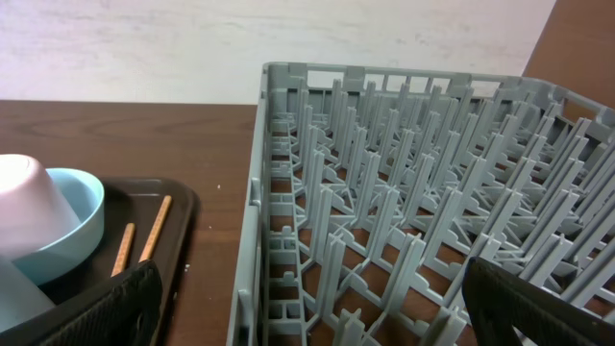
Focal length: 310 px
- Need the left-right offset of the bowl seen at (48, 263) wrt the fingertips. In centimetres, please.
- The lateral move that lines the hand up with the bowl seen at (48, 263) is 20.4 centimetres left.
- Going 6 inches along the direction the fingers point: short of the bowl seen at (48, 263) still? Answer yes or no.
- No.
